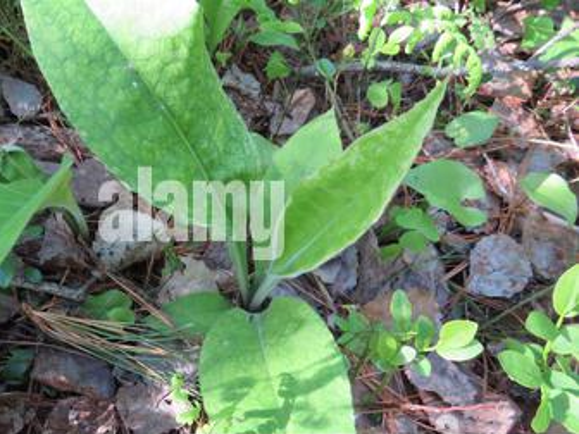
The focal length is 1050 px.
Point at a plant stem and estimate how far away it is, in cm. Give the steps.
Location: (240, 266)
Edges: (235, 241), (247, 300)
Size in pixels = sqrt((247 - 235)^2 + (300 - 241)^2) = 60 px
Physical size ≈ 2.9 cm
Distance from the camera = focal length * physical size / size in pixels = 1050 * 2.9 / 60 = 50.8 cm
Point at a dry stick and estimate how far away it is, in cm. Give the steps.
Location: (56, 290)
Edges: (11, 285), (87, 291)
Size in pixels = sqrt((87 - 11)^2 + (291 - 285)^2) = 76 px
Physical size ≈ 3.8 cm
Distance from the camera = focal length * physical size / size in pixels = 1050 * 3.8 / 76 = 52.5 cm
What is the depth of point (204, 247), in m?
0.554
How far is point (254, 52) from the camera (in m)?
0.637
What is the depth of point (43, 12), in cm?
45.8
